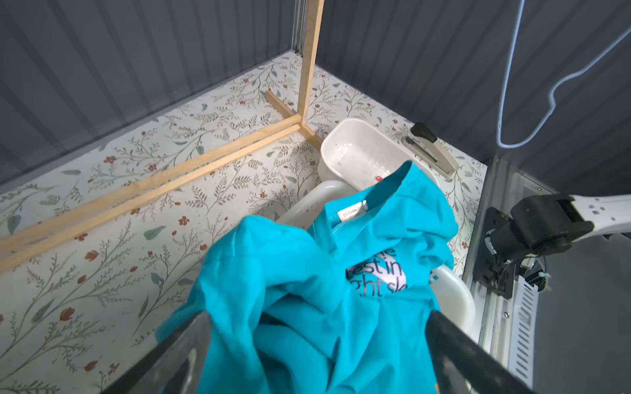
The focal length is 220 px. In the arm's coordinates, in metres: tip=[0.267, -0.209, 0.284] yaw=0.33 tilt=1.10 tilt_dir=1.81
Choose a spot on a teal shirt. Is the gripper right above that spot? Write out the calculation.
Teal shirt: at (318, 323)
Spot straight below the gripper: (298, 338)
Error right in the picture ≈ 0.015 m
Error up in the picture ≈ 0.010 m
Picture right, in the arm's axes = (cos(yaw), sin(yaw)) = (cos(0.33), sin(0.33)) = (0.946, 0.324)
Picture up, in the arm's axes = (-sin(yaw), cos(yaw)) = (-0.324, 0.946)
Move = error right × picture right + error up × picture up = 0.015 × (0.946, 0.324) + 0.010 × (-0.324, 0.946) = (0.011, 0.014) m
Target = tip + move = (0.267, -0.209) + (0.011, 0.014) = (0.278, -0.195) m
Distance to move = √(0.011² + 0.014²) = 0.018 m
Lined up (within 0.02 m)? 0.018 < 0.02, so yes
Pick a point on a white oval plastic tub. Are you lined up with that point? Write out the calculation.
White oval plastic tub: at (450, 289)
Spot straight below the gripper: (298, 338)
Error right in the picture ≈ 0.219 m
Error up in the picture ≈ 0.068 m
Picture right, in the arm's axes = (cos(yaw), sin(yaw)) = (cos(0.33), sin(0.33)) = (0.946, 0.324)
Picture up, in the arm's axes = (-sin(yaw), cos(yaw)) = (-0.324, 0.946)
Move = error right × picture right + error up × picture up = 0.219 × (0.946, 0.324) + 0.068 × (-0.324, 0.946) = (0.185, 0.135) m
Target = tip + move = (0.267, -0.209) + (0.185, 0.135) = (0.452, -0.074) m
Distance to move = √(0.185² + 0.135²) = 0.229 m
Lined up (within 0.02 m)? 0.229 ≥ 0.02, so no
